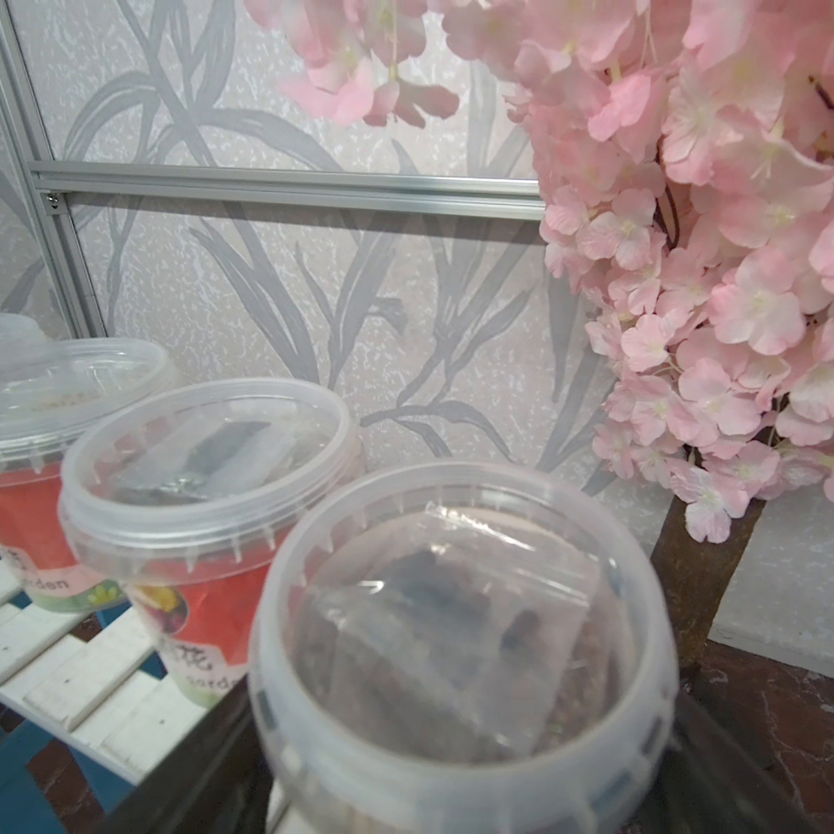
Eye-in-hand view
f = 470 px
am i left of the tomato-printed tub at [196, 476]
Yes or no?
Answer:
No.
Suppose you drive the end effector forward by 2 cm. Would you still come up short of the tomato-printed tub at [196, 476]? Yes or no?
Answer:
Yes.
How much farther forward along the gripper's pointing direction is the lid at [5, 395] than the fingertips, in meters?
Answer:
0.068
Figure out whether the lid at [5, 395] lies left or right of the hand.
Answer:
left
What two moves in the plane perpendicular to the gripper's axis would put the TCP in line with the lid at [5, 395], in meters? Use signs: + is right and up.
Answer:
[-0.138, 0.030]
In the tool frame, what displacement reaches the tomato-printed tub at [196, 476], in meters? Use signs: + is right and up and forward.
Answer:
[-0.062, 0.026, 0.032]
